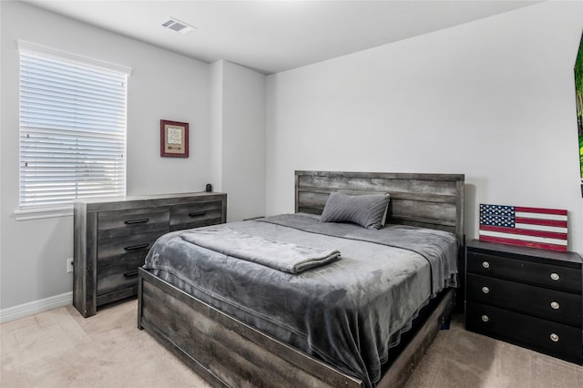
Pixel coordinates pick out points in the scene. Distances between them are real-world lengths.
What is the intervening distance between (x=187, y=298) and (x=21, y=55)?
251cm

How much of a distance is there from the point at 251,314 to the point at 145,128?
2702 millimetres

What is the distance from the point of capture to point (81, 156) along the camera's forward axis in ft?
9.80

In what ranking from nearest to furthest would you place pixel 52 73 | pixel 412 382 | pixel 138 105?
pixel 412 382, pixel 52 73, pixel 138 105

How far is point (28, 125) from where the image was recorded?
8.68ft

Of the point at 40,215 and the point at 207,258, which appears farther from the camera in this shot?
the point at 40,215

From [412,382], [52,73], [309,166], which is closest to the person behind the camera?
[412,382]

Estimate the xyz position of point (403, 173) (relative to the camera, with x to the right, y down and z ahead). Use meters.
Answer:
(1.10, -0.20, 3.08)

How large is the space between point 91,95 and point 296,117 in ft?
7.57

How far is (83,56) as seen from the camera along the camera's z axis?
2.94 m

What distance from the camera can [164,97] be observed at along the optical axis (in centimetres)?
360

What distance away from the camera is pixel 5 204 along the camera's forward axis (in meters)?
2.54

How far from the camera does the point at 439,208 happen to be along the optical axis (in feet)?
9.36

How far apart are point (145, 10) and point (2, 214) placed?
2.06 meters

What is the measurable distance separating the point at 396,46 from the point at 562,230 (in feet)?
7.31

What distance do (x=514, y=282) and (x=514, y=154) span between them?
106 centimetres

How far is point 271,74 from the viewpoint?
441cm

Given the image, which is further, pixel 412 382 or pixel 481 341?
pixel 481 341

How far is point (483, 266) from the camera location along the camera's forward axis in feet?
7.82

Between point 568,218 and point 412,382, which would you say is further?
point 568,218

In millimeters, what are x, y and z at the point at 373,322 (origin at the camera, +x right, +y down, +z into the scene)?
(350, 548, 1324)

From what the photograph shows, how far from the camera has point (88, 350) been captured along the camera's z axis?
2143 millimetres

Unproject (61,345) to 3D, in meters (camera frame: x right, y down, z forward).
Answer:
(-1.62, 1.07, 2.20)
